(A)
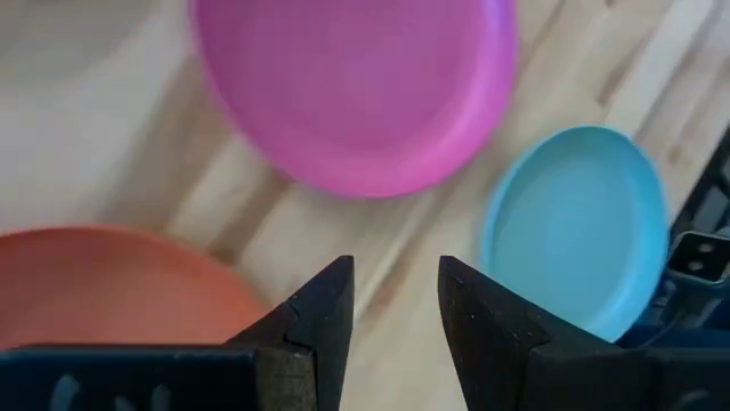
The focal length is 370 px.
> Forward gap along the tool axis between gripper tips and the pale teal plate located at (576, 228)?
7.4 inches
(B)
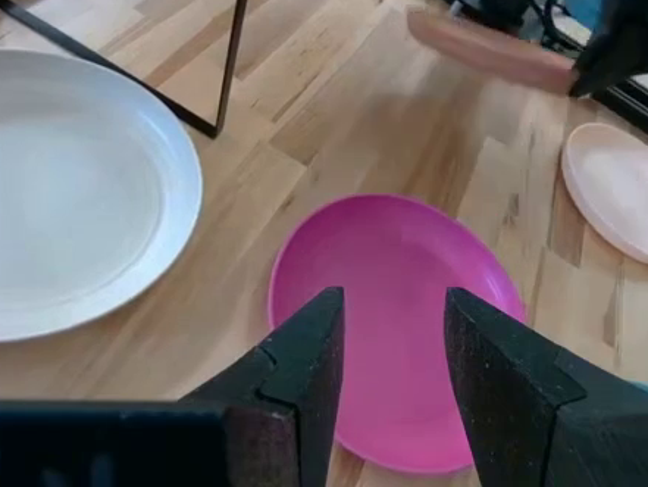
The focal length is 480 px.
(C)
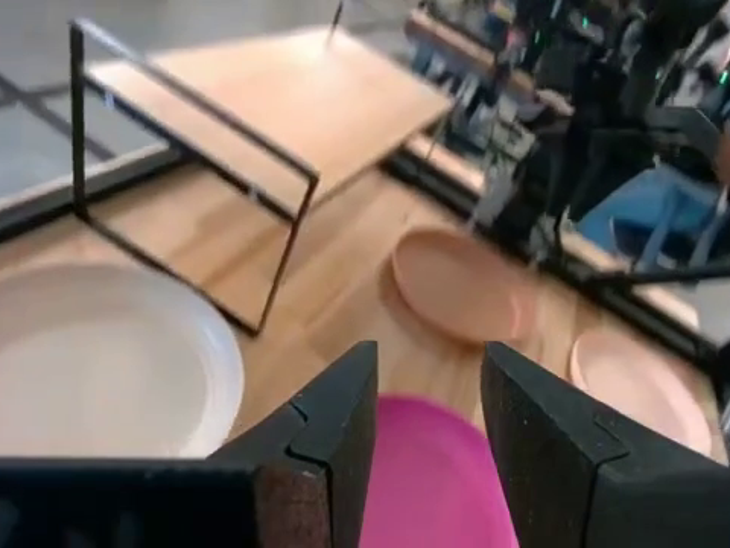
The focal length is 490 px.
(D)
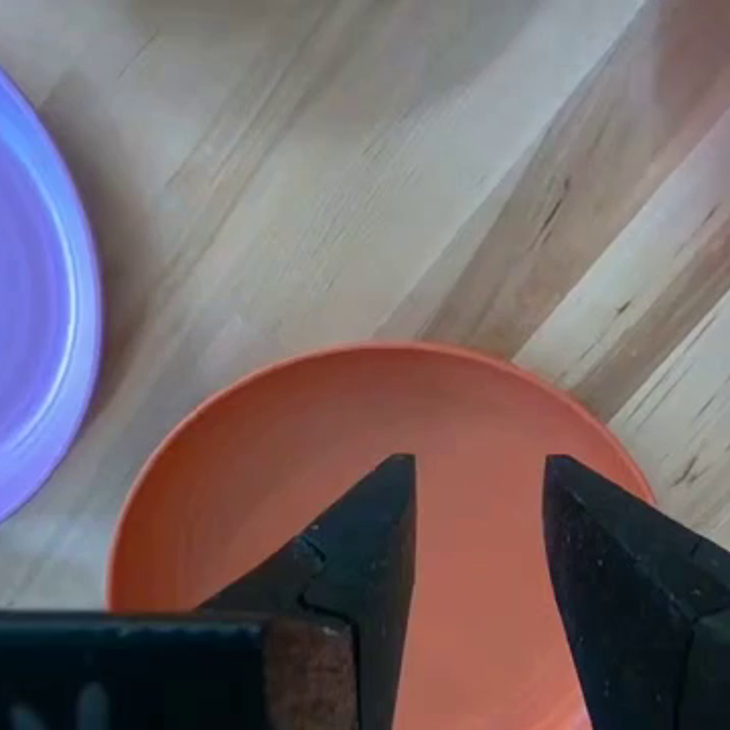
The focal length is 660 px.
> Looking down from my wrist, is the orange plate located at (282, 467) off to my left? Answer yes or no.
yes
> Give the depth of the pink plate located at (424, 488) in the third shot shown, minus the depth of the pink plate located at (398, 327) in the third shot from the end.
2.1 inches
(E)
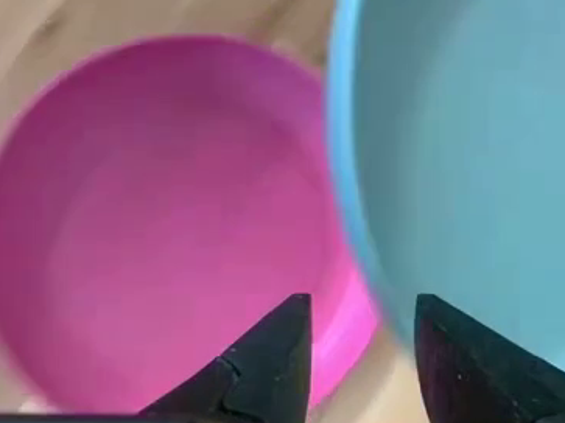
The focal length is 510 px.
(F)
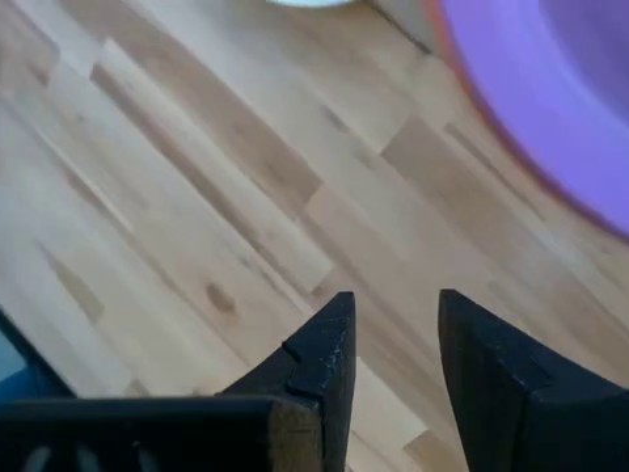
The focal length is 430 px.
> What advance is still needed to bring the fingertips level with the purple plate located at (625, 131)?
6.4 inches
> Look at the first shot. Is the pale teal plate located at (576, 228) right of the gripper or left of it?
right
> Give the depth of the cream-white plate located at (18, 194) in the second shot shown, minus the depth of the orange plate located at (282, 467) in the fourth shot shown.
2.0 inches
